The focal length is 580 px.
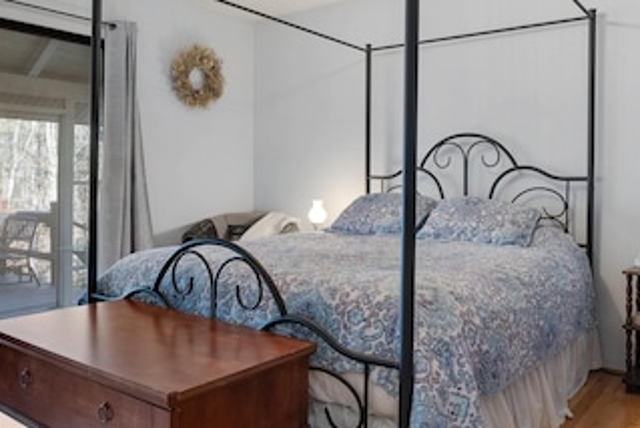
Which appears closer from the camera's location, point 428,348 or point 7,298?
point 428,348

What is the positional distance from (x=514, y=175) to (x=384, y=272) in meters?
1.88

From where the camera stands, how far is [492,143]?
12.2 feet

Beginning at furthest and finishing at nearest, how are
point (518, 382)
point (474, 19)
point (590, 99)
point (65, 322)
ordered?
point (474, 19)
point (590, 99)
point (518, 382)
point (65, 322)

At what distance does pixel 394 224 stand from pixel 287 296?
5.36ft

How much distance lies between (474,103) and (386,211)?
0.98 meters

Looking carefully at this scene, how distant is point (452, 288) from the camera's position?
200cm

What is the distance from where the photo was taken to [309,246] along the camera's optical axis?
2963 millimetres

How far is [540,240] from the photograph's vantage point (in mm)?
3082

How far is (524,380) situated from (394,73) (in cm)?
256

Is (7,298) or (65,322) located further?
(7,298)

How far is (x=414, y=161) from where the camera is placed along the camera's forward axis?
1.63 meters

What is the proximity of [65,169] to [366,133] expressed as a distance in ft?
7.06

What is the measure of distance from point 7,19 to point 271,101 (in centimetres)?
210

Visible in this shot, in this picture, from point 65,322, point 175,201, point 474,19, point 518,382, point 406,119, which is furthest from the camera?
point 175,201

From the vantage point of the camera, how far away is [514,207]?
3.22 metres

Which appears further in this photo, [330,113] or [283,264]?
[330,113]

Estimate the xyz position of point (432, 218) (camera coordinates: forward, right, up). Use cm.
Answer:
(342, 67, -2)

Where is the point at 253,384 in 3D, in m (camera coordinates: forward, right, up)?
(1.55, -0.17, -0.44)

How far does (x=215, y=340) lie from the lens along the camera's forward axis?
1.74m

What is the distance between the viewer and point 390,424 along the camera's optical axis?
1.74m

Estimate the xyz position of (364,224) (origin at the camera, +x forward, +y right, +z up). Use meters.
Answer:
(3.59, 0.28, -0.06)

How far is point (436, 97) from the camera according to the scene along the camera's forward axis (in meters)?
4.00
